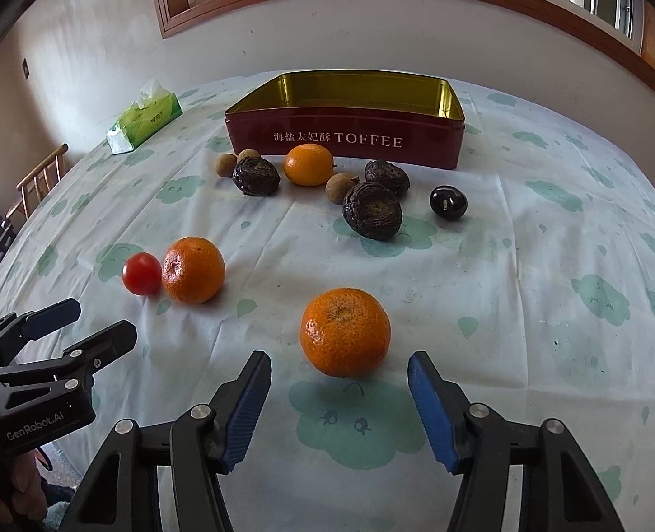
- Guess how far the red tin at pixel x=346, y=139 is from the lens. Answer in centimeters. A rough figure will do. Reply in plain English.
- Its depth is about 23 centimetres.
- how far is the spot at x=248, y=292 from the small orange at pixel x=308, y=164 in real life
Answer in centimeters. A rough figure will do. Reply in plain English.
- Close to 11 centimetres.
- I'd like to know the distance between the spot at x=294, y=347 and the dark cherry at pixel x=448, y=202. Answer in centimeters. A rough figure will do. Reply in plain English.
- About 14 centimetres, straight-line.
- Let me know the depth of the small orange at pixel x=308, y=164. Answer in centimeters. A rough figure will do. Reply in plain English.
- 20 centimetres.
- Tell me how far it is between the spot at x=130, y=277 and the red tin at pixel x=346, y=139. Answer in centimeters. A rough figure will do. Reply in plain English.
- About 21 centimetres apart.
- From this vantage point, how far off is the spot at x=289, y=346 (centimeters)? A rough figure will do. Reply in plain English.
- It's 14 centimetres away.
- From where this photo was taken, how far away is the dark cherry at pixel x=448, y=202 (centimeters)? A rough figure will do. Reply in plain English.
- It's roughly 18 centimetres from the lens.
